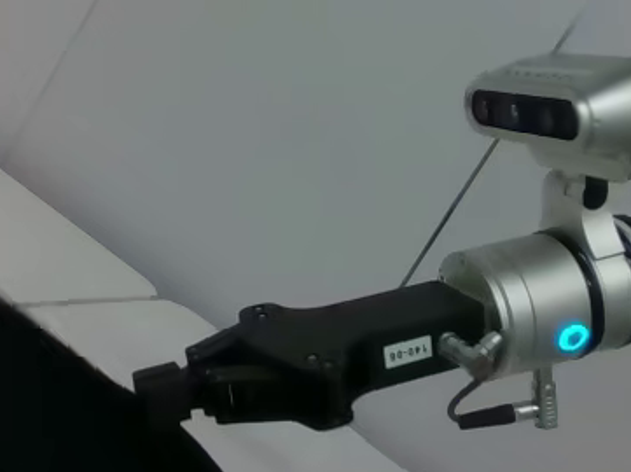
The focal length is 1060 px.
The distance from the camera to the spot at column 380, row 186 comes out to 0.888m.
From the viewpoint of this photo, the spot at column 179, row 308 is 0.897m away.
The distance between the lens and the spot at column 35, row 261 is 0.792m.
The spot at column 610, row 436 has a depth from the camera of 0.841m.
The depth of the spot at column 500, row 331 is 0.465m.
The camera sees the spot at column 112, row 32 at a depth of 0.952m.
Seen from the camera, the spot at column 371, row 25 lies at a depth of 0.890m.
